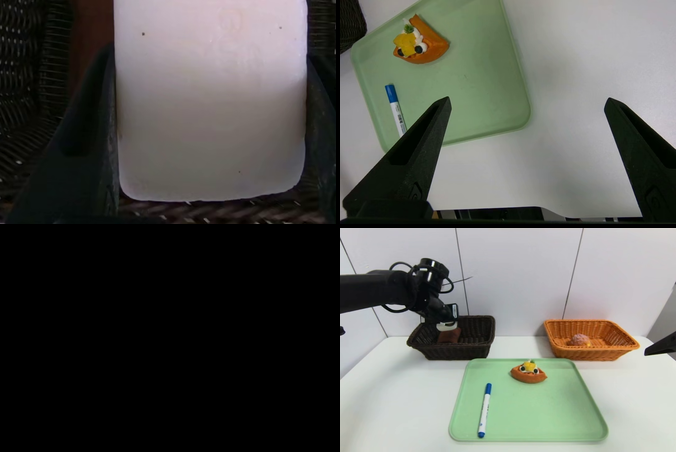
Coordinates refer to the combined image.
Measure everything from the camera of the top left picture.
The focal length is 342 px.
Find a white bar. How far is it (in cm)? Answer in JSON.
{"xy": [208, 61], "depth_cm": 10.8}
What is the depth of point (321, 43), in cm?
27.9
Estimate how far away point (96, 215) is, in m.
0.071
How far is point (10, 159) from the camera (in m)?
0.190
